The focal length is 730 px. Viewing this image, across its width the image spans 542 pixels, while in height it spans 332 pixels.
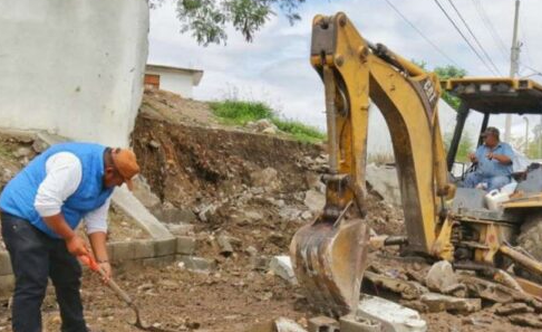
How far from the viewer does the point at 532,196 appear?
24.9 feet

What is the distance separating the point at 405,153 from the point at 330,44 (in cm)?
151

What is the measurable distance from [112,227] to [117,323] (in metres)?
2.53

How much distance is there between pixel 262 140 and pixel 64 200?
333 inches

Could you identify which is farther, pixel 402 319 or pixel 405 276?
pixel 405 276

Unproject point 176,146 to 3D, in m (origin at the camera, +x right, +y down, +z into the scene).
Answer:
(-1.36, -0.27, 10.70)

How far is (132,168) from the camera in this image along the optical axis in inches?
171

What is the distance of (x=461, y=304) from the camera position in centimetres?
619

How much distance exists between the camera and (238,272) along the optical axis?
7.92 metres

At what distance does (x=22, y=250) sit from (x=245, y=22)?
6471 mm

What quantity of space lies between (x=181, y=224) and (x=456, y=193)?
147 inches

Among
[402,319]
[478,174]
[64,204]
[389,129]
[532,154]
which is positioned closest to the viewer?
[64,204]

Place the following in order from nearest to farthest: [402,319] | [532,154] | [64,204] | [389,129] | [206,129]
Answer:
[64,204]
[402,319]
[389,129]
[206,129]
[532,154]

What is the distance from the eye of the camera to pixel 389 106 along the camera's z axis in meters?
6.29

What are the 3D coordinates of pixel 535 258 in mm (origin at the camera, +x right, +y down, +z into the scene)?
(2722, 950, 7341)

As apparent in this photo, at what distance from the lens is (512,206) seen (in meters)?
7.26

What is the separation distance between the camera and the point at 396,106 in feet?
20.6

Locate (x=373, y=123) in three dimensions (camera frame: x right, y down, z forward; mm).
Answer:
(2286, -948, 16295)

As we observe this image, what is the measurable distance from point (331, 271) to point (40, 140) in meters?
4.49

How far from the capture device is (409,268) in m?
6.81

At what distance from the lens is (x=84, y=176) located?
433cm

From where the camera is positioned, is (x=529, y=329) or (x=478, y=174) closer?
(x=529, y=329)

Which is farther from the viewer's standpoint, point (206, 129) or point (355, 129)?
point (206, 129)
